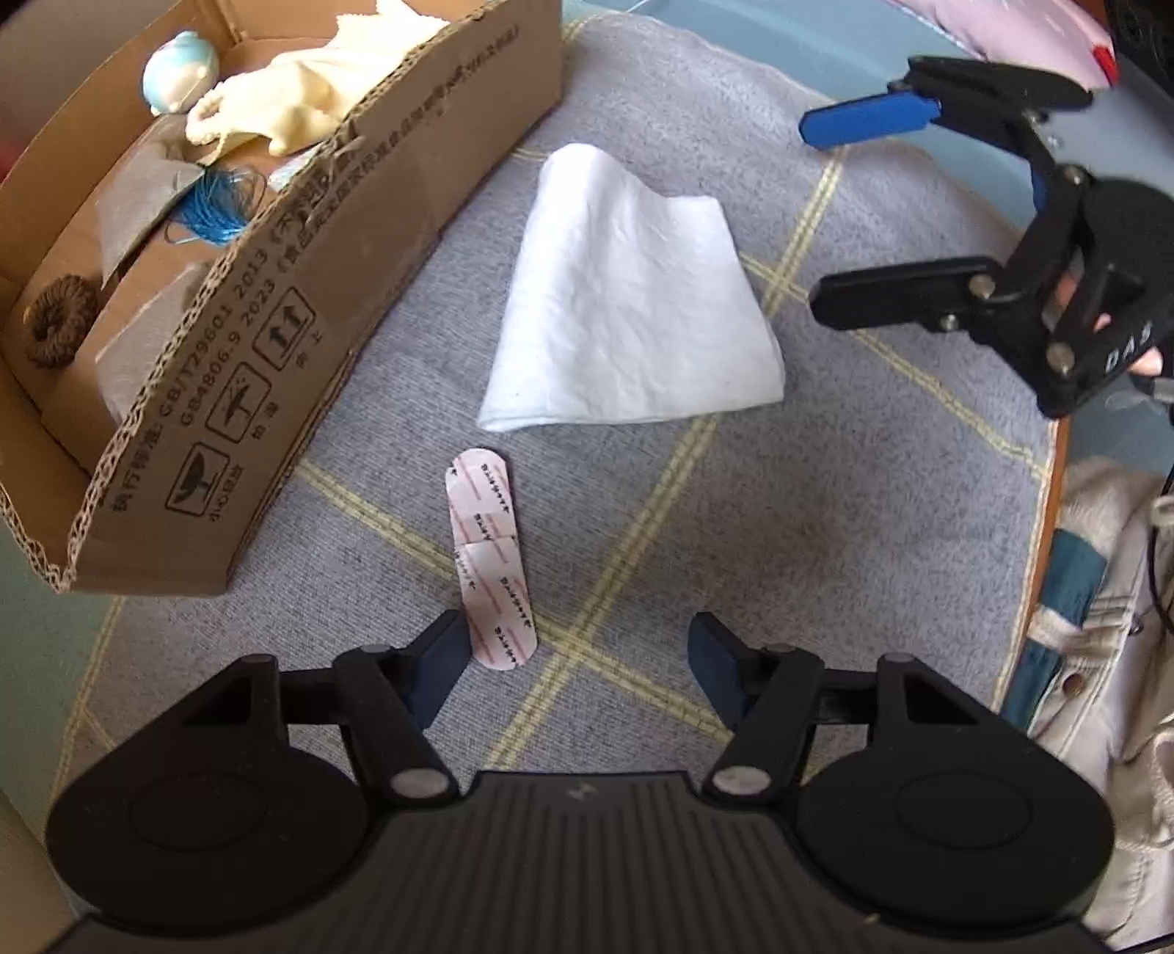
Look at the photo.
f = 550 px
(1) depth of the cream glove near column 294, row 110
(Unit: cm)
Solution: ~15.3 centimetres.
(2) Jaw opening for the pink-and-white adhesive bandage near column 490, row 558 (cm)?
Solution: ~2.1 centimetres.
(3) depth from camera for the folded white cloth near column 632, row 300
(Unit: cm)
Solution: ~17.0 centimetres.
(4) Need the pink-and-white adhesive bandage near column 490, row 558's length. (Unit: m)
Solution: ~0.071 metres.
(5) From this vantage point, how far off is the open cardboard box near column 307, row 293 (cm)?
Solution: ~13.4 centimetres.
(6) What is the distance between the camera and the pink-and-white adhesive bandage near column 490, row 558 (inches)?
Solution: ~6.7 inches.
